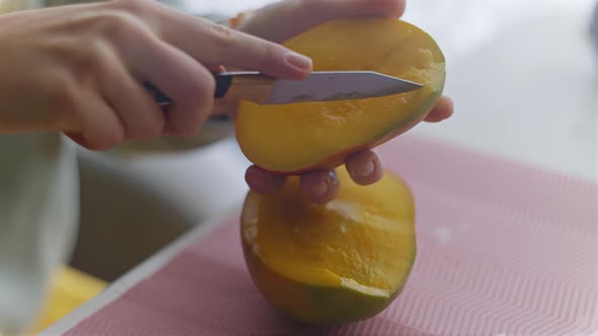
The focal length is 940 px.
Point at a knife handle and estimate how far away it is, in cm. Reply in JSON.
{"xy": [228, 89], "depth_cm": 51.4}
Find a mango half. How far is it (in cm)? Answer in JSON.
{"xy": [346, 117], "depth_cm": 56.1}
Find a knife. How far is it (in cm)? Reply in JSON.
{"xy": [299, 87], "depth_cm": 52.6}
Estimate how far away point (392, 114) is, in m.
0.54
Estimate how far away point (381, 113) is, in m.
0.55
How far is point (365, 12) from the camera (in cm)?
59.0
